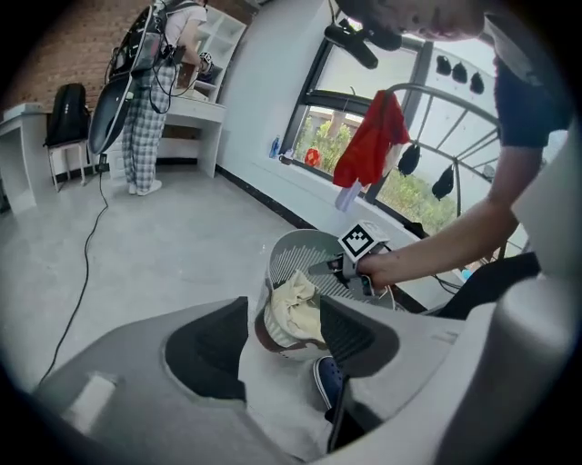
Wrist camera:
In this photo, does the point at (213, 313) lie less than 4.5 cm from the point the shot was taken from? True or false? False
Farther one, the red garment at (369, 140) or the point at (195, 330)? The red garment at (369, 140)
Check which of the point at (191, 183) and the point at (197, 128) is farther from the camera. The point at (197, 128)
